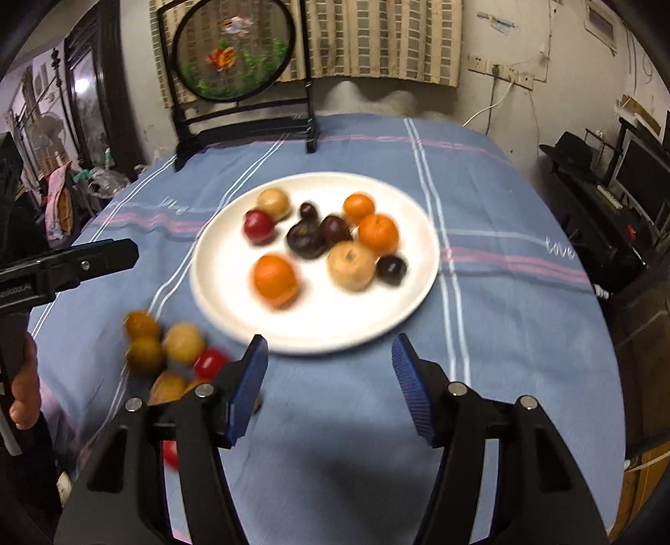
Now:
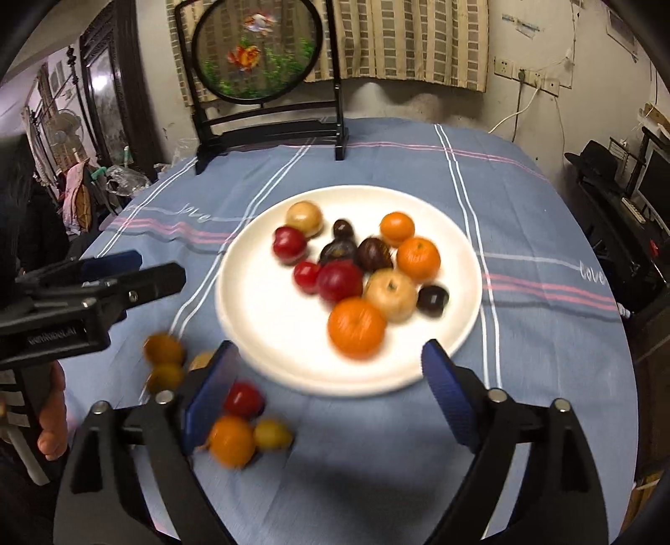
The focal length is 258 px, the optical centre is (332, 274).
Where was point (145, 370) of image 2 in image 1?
[125, 347]
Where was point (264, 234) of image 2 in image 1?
[236, 218]
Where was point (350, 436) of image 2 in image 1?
[314, 396]
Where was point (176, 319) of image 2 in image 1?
[155, 299]
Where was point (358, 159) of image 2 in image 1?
[328, 152]
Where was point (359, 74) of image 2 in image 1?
[333, 73]
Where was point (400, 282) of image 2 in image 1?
[358, 252]
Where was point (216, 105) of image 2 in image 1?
[195, 105]
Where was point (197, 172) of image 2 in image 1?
[176, 169]
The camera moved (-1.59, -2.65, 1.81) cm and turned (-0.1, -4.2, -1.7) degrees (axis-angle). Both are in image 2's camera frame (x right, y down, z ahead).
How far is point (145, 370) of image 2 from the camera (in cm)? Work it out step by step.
Match in image 1: (125, 347)
Lens distortion: too large to triangulate
Estimated depth ≈ 20.4 cm
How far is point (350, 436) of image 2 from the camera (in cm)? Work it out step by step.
Match in image 1: (314, 396)
Lens distortion: too large to triangulate
Estimated depth ≈ 16.2 cm
